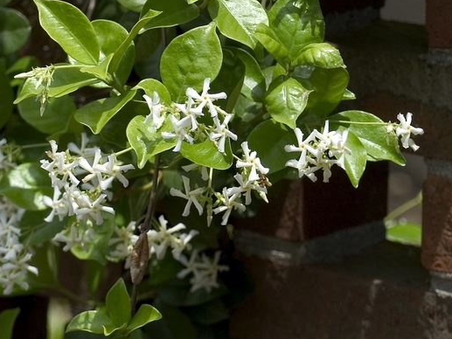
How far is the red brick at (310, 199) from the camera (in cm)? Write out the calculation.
Opposite edges: (237, 226), (388, 188)
Real size ≈ 9.3 cm
Apparent size = √((388 − 237)² + (226 − 188)²) = 156 px
Focal length ≈ 3390 px
Depth = focal length × real size ÷ apparent size = 3390 × 9.3 ÷ 156 = 202.1 cm
